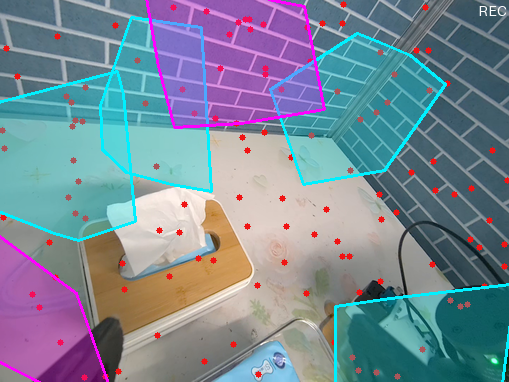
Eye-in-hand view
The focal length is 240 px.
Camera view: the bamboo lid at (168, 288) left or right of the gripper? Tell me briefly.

Left, judging by the image.

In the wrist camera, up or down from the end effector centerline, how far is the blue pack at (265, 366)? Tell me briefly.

Roughly 173 millimetres down.

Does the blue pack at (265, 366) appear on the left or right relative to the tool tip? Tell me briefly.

Right.

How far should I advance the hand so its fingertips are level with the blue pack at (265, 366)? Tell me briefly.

Around 74 millimetres forward.

